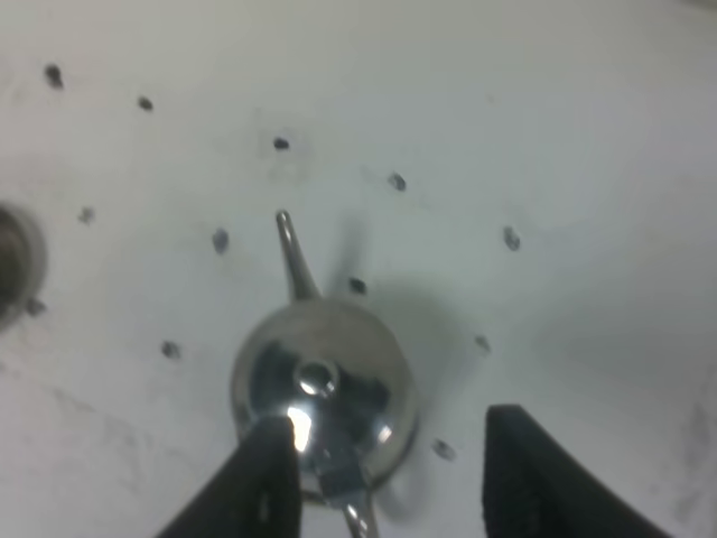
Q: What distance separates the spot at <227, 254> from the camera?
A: In camera coordinates, the spot at <227, 254> has a depth of 39.6 centimetres.
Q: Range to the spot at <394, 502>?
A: The depth at the spot at <394, 502> is 34.6 centimetres.
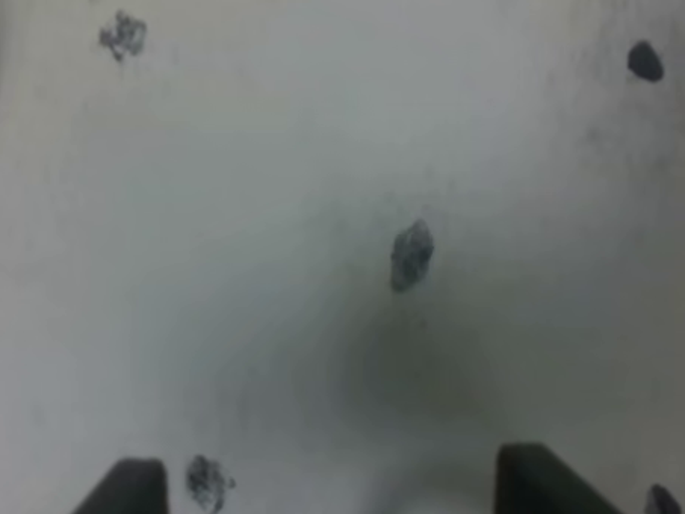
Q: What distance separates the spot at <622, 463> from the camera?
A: In camera coordinates, the spot at <622, 463> has a depth of 22.1 centimetres.
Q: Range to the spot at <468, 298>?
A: The depth at the spot at <468, 298> is 21.5 centimetres.
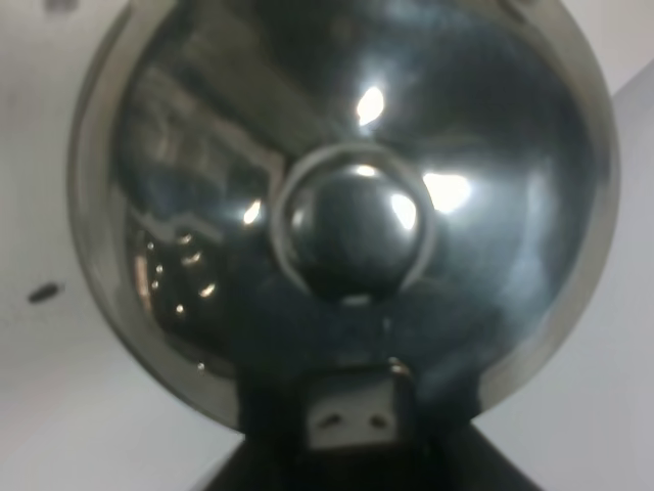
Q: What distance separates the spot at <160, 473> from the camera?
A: In camera coordinates, the spot at <160, 473> has a depth of 36.5 centimetres.
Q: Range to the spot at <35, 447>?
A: The depth at the spot at <35, 447> is 28.0 centimetres.
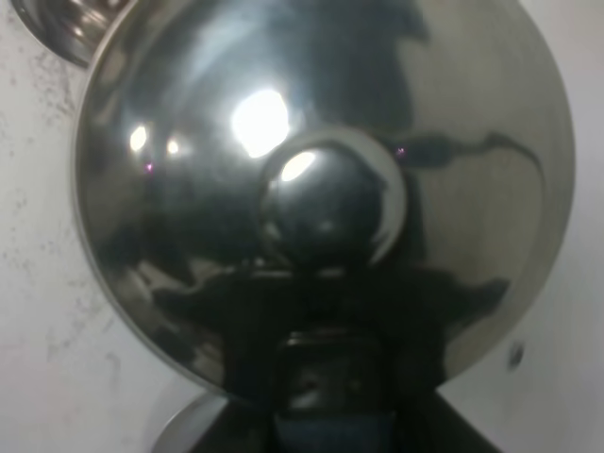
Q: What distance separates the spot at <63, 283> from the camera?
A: In camera coordinates, the spot at <63, 283> has a depth of 24.9 centimetres.
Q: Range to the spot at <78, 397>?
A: The depth at the spot at <78, 397> is 25.1 centimetres.
